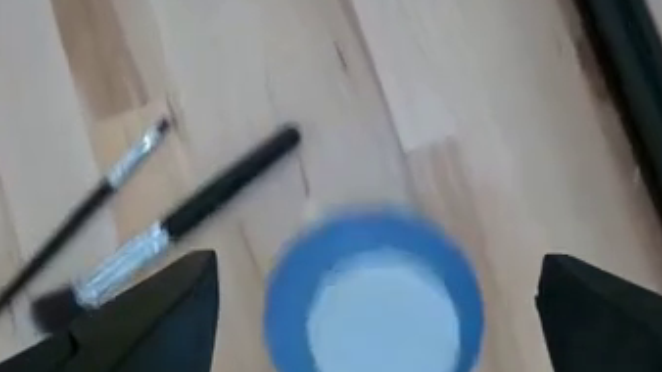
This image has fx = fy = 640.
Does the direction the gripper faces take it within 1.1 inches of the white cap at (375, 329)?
Yes
